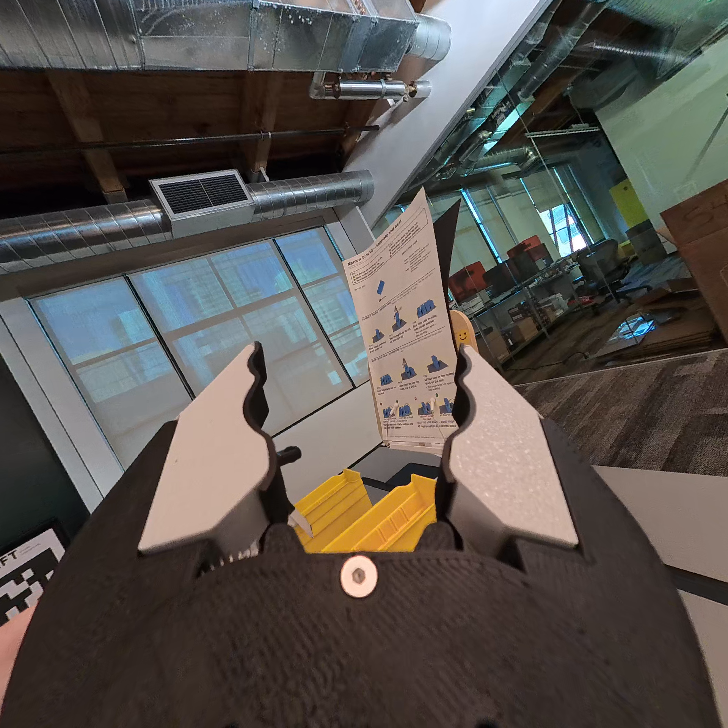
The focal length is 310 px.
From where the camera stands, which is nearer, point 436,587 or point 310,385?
point 436,587

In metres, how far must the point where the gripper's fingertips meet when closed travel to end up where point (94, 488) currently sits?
3.270

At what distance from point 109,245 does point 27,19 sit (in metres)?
1.389

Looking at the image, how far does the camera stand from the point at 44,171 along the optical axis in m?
2.304

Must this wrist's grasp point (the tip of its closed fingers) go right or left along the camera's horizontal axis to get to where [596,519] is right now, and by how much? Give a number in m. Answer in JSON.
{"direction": "right", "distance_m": 0.049}

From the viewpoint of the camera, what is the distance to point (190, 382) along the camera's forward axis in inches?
116.26

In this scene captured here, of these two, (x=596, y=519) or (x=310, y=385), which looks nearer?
(x=596, y=519)

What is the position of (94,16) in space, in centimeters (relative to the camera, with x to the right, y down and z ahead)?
(-104.6, -134.8, 118.4)

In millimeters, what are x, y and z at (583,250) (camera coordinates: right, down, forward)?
(3063, -1583, 4258)

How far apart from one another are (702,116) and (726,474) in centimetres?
634.4

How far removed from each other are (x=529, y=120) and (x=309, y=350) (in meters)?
4.700

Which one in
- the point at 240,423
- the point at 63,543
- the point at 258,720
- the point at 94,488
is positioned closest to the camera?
the point at 258,720

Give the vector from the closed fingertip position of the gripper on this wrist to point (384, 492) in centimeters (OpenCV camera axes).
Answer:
(5.4, 34.5, 63.6)

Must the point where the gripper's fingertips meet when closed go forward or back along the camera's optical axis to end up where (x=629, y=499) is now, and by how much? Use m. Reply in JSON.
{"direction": "forward", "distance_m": 0.257}

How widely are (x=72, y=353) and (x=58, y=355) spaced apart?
8.6cm

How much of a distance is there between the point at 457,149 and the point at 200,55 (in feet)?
10.782

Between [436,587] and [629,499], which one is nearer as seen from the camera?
[436,587]

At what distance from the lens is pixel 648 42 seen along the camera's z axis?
12.990 feet

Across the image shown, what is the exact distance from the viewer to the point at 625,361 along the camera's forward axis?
8.049 feet

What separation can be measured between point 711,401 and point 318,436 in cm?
290.0

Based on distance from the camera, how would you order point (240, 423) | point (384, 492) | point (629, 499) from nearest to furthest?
point (240, 423) → point (629, 499) → point (384, 492)

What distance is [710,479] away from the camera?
0.380 metres

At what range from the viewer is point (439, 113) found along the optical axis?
2.566 meters

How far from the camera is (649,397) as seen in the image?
6.079 feet

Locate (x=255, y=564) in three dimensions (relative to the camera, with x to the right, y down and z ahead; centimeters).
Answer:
(-1.8, 3.4, 5.2)

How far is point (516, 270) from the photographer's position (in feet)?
14.712

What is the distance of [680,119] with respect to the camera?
465.4 cm
